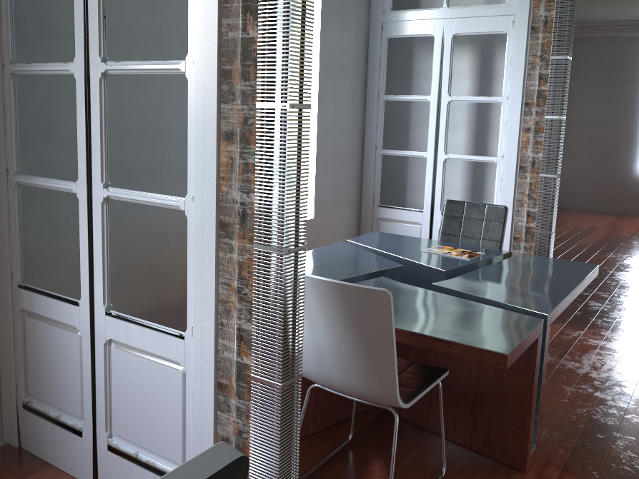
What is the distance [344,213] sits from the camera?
16.6 ft

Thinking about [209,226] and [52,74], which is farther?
[52,74]

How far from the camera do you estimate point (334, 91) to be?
15.4 ft

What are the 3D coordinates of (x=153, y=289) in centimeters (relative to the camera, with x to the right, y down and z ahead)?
(-57, 17, 216)

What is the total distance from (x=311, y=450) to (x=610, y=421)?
1528 mm

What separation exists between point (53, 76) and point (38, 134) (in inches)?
9.7

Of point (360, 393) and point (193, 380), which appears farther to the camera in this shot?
point (360, 393)

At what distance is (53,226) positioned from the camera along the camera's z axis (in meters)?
2.43

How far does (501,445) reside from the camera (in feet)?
9.09

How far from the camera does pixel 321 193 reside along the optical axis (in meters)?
4.73

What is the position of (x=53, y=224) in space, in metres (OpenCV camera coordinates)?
(-1.03, -0.06, 2.43)

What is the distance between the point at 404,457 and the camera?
2.79 meters

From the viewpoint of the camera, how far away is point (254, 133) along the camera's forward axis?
5.83ft

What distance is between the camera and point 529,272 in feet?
11.2

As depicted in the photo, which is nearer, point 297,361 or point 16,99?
point 297,361

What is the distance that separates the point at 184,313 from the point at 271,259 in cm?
48

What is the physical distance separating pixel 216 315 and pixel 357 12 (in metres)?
3.48

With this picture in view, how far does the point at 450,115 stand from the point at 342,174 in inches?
40.0

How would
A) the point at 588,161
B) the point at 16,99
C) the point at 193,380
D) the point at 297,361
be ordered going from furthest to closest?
the point at 588,161 → the point at 16,99 → the point at 193,380 → the point at 297,361

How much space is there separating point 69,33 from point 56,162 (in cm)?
48

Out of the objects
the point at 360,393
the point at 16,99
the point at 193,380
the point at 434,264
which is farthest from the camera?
the point at 434,264

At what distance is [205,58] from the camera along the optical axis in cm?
185

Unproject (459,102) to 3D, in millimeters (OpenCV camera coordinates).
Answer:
(1120, -1095, 5007)
